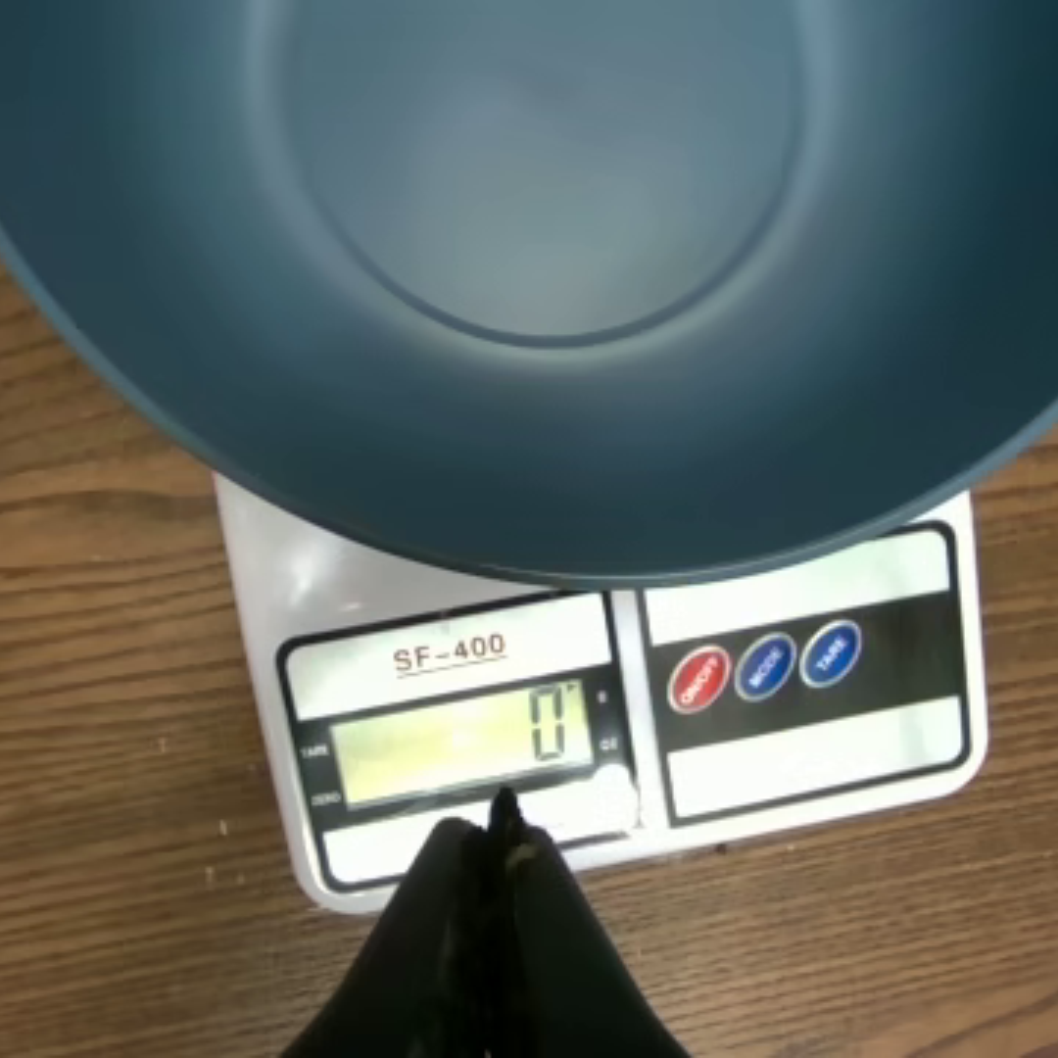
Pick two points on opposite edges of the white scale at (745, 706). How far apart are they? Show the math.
Real size: about 15.3 cm
Opposite edges: (257, 696), (983, 696)
Size in the image = 983 - 257 = 726 px
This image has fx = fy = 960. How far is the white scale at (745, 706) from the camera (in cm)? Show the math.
Distance from the camera = focal length * real size / size in the image = 960 * 15.3 / 726 = 20.2 cm
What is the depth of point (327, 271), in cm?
17.3
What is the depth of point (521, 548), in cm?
11.8
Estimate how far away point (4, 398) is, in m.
0.20
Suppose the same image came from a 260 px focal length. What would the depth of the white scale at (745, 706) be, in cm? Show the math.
Distance from the camera = focal length * real size / size in the image = 260 * 15.3 / 726 = 5.5 cm
